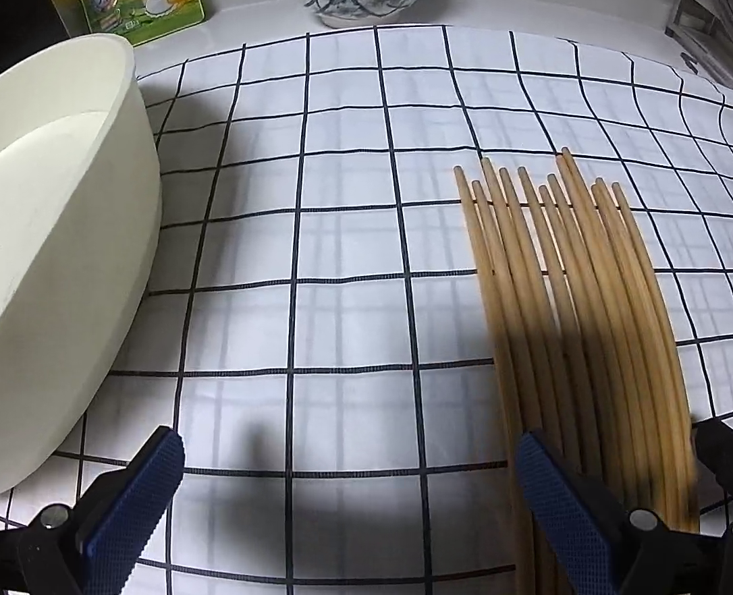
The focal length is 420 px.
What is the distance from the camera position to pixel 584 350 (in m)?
0.152

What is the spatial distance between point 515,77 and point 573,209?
114mm

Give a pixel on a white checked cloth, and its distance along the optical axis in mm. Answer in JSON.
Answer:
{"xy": [324, 281], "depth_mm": 171}

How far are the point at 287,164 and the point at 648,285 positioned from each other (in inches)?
7.49

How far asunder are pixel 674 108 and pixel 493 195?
0.672 feet

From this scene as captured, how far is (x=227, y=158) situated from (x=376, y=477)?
180mm

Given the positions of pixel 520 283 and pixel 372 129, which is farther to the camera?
pixel 372 129

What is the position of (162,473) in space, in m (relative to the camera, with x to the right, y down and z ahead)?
(-0.052, 0.044, 0.089)

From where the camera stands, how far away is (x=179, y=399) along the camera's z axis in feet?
0.488

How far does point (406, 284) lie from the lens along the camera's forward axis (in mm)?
169

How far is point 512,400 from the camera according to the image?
14.2 cm

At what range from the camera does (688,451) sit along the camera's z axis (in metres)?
0.125

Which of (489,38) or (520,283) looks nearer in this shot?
(520,283)

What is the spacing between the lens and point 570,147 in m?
0.210

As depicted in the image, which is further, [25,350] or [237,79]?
[237,79]

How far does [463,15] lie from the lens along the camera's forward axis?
0.994 ft

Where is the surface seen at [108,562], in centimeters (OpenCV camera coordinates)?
(-5.1, 5.2, 5.8)

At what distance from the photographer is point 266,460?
0.137 m
